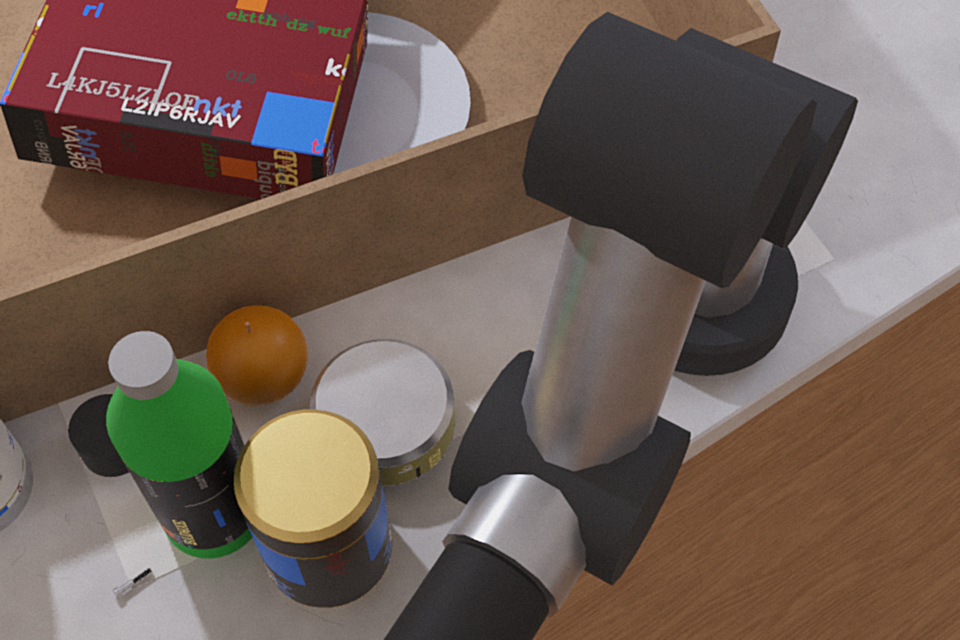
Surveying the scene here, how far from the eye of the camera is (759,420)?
160.0cm

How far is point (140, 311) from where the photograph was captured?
2.575 feet

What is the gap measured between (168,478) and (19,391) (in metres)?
0.17

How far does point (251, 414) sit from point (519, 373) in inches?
8.74

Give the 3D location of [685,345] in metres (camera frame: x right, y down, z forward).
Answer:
(0.123, 0.015, 0.804)

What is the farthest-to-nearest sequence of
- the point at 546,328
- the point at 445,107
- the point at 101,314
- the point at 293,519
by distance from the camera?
the point at 445,107 → the point at 101,314 → the point at 293,519 → the point at 546,328

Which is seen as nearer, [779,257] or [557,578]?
[557,578]

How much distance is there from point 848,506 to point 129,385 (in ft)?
3.63

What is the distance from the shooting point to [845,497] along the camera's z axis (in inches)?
60.98

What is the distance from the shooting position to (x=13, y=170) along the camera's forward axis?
0.92 metres

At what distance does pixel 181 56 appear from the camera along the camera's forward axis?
0.86 m

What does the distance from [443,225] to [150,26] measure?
0.771 feet

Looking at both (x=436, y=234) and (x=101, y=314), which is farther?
(x=436, y=234)

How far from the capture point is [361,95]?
939 millimetres

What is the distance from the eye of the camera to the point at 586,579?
150.3 cm

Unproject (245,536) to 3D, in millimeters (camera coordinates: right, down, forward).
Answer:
(-135, 125, 772)

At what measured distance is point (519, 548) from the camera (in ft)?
2.07
